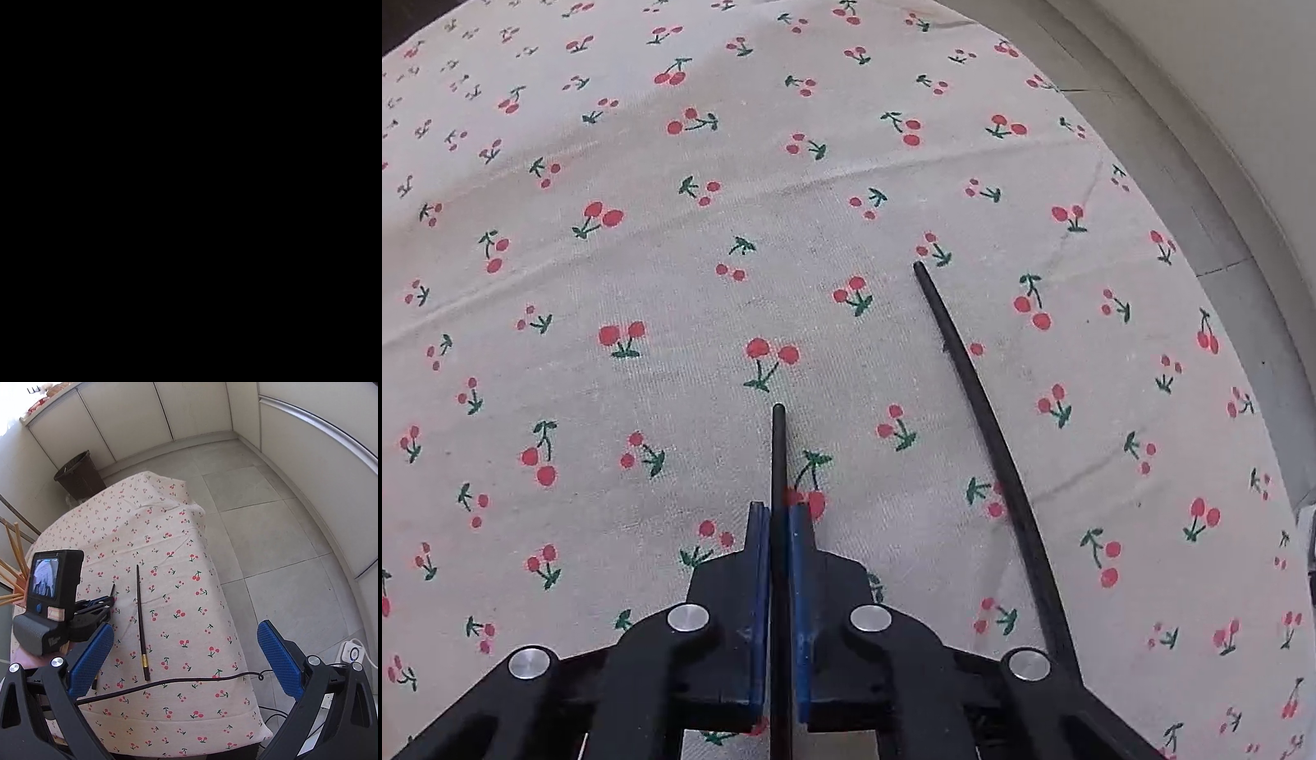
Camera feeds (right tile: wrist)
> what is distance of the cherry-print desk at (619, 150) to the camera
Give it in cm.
15 cm.
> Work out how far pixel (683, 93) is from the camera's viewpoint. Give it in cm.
16 cm.
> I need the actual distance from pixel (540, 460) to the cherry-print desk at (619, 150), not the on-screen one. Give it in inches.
4 in.
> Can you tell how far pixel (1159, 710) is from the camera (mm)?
110 mm.
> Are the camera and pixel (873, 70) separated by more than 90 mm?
Yes.
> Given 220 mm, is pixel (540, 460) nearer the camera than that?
Yes.
